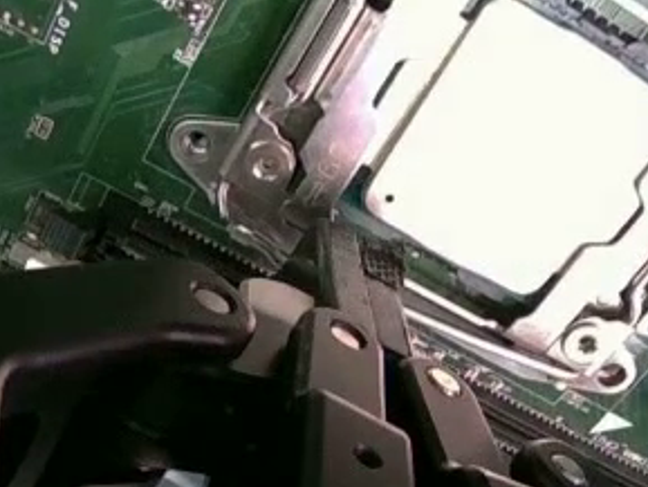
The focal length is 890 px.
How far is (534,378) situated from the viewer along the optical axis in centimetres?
17.9

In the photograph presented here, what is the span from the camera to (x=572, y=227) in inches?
6.27

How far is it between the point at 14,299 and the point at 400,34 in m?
0.080

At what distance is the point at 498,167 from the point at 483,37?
2.2cm

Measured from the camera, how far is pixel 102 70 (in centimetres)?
15.5

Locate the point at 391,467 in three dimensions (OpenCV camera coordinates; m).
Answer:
(0.007, 0.024, 0.092)

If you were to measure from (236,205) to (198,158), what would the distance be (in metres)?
0.011

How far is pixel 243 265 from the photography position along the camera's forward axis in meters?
0.170

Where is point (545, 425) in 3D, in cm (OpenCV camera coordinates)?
(4.6, 3.8, 18.5)

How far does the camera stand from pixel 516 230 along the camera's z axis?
159 millimetres

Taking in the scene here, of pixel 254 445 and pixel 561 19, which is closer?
pixel 254 445

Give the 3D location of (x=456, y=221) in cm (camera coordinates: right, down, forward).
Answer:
(2.3, -0.4, 15.8)

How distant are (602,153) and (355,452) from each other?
8.4 centimetres

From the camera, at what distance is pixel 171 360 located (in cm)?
10.2

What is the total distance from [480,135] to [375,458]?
2.93 inches

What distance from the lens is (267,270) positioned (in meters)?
0.169

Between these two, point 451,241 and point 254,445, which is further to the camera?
point 451,241

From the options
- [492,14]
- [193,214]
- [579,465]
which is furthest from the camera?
[193,214]

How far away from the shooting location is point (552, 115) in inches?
5.92

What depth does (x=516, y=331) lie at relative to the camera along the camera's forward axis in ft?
0.553

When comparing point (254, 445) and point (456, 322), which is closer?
point (254, 445)

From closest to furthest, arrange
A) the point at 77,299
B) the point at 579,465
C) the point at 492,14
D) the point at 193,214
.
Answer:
the point at 77,299 → the point at 579,465 → the point at 492,14 → the point at 193,214

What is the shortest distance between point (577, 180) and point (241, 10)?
6.4 centimetres
